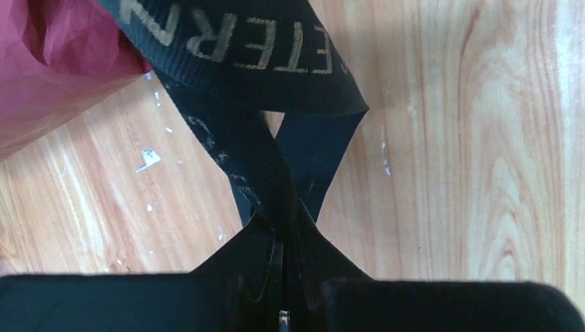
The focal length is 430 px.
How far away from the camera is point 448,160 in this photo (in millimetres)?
142

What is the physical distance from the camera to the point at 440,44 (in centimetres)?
12.7

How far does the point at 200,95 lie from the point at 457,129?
8.9cm

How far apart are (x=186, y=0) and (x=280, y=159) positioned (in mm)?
39

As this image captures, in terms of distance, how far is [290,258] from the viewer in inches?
3.51

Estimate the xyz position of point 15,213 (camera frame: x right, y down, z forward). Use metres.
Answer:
(-0.169, 0.029, 0.259)

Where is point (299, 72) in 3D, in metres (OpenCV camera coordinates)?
(0.001, -0.019, 0.085)

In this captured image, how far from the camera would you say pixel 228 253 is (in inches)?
3.55

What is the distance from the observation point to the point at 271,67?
80 millimetres

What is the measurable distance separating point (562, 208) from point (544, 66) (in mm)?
46

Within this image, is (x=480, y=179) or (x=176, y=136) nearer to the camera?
(x=480, y=179)

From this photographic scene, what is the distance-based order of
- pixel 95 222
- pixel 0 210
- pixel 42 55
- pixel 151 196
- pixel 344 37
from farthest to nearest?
pixel 0 210 > pixel 95 222 > pixel 151 196 > pixel 344 37 > pixel 42 55

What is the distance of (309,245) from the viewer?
9.7cm

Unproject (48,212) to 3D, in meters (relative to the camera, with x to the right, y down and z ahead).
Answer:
(-0.141, 0.027, 0.246)

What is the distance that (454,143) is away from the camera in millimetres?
138

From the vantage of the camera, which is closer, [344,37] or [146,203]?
[344,37]

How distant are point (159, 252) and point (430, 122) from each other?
0.15 m

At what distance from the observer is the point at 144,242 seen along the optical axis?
0.22 meters

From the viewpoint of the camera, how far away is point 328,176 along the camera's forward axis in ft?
0.51

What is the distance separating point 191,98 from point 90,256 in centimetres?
20.4

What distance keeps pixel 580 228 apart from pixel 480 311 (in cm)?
12.8

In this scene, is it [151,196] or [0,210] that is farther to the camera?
[0,210]

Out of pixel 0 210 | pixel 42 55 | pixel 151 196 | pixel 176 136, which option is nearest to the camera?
pixel 42 55
